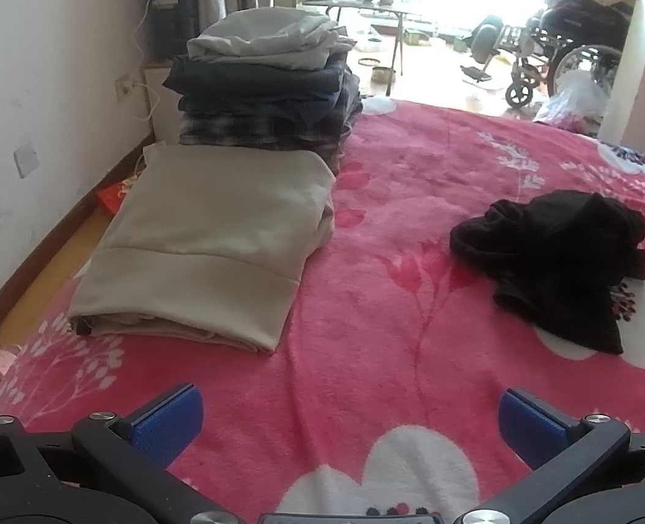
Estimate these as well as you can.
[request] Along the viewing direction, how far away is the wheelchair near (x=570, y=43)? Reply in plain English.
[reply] The camera sees the wheelchair near (x=570, y=43) at a depth of 1610 mm.
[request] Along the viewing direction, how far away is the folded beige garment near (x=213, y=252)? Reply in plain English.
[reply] The camera sees the folded beige garment near (x=213, y=252) at a depth of 449 mm.
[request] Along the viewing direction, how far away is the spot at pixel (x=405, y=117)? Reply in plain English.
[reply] The camera sees the spot at pixel (x=405, y=117) at a depth of 782 mm.
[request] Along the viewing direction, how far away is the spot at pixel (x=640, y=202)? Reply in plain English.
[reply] The camera sees the spot at pixel (x=640, y=202) at a depth of 624 mm.
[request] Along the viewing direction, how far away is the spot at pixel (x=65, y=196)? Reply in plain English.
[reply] The camera sees the spot at pixel (x=65, y=196) at a depth of 1198 mm.
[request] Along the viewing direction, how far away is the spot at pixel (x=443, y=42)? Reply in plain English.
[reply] The camera sees the spot at pixel (x=443, y=42) at a depth of 2334 mm.
